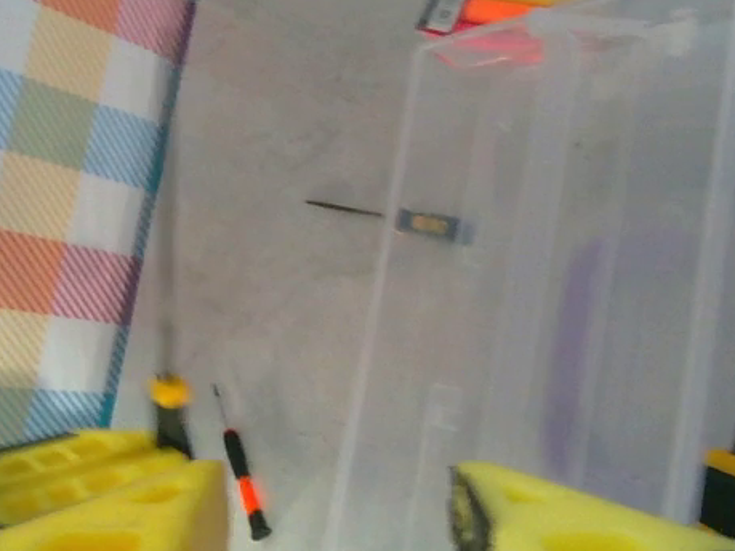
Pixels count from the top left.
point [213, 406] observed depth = 561 millimeters.
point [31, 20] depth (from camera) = 679 millimeters.
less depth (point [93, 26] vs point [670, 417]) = Point [670, 417].
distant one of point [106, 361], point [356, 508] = Point [106, 361].
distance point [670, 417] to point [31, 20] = 737 millimeters.
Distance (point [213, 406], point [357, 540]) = 336 millimeters.
